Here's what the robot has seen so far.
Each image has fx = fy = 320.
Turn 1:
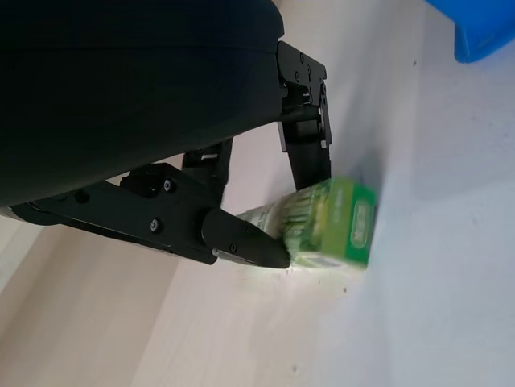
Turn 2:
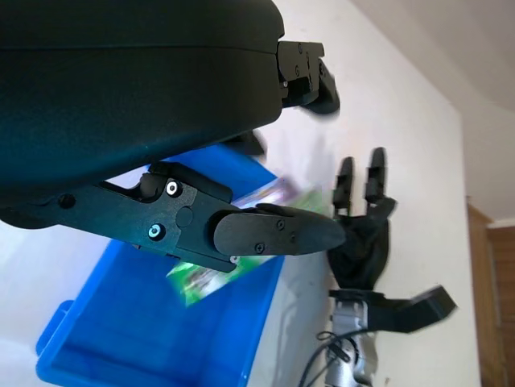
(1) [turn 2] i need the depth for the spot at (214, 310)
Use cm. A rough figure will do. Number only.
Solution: 34
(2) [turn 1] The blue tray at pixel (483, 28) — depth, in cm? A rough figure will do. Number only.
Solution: 13
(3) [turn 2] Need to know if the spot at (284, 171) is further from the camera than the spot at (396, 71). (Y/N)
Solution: N
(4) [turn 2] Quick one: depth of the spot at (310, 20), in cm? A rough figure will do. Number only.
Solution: 51
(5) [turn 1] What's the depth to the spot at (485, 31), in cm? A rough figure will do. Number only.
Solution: 13
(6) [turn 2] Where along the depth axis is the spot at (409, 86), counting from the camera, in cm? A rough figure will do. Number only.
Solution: 63
